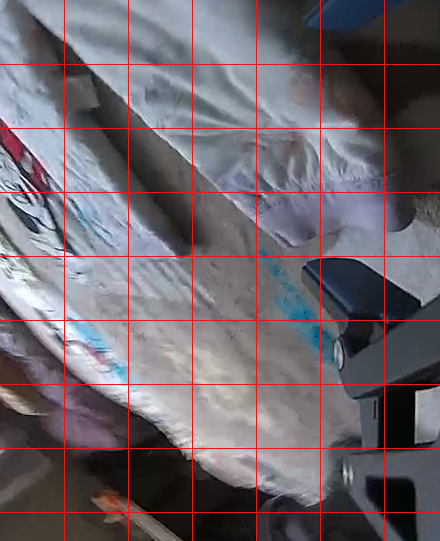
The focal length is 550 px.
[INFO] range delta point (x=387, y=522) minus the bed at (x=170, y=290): -34.4 cm.
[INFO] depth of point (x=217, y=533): 199.7 cm.
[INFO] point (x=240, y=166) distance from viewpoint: 20.4 cm.
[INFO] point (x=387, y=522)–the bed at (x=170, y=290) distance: 35.2 cm.
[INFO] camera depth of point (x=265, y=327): 36.4 cm.
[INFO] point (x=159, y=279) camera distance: 42.9 cm.
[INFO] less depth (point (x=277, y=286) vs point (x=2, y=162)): Point (x=277, y=286).
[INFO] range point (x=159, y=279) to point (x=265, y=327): 10.5 cm.
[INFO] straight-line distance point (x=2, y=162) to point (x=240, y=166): 36.7 cm.
